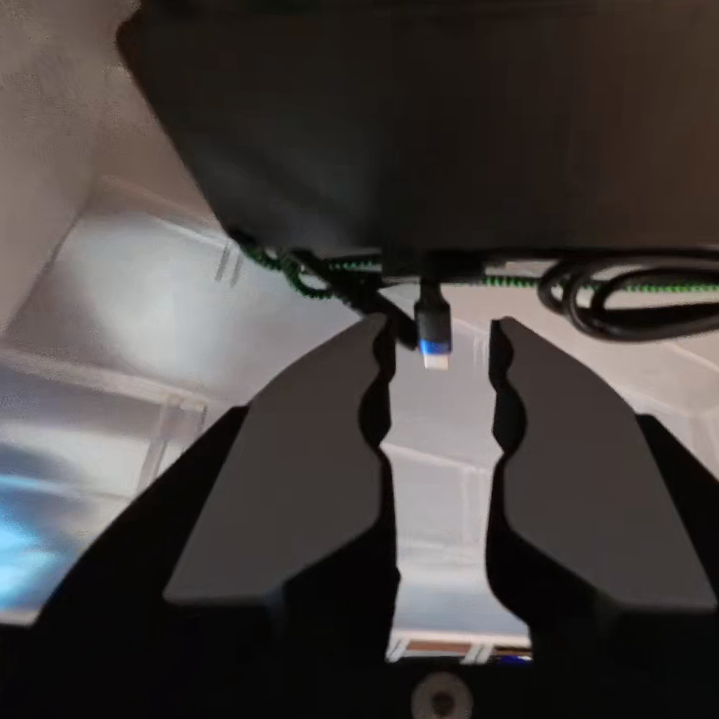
<question>Which is nearer in depth, the dark box-like block at 561,117 or the point at 643,272?</question>
<answer>Looks like the dark box-like block at 561,117.</answer>
<question>What is the distance between the camera and the point at 143,229?</question>
<answer>The point at 143,229 sits about 0.165 meters away.</answer>
<question>Which is nearer to the camera, would you say: the point at 99,345 or the point at 456,502?</question>
<answer>It looks like the point at 99,345 is nearer.</answer>
<question>Depth ordering question: the point at 305,535 in front of the point at 558,299 relative to the camera? (Y/N)</question>
<answer>Y</answer>
<question>how far apart the point at 643,272 and the dark box-like block at 561,117</question>
<answer>Close to 0.057 meters.</answer>
<question>Calculate the distance from the point at 305,535 to the point at 558,299.</question>
<answer>The distance is about 0.100 meters.</answer>
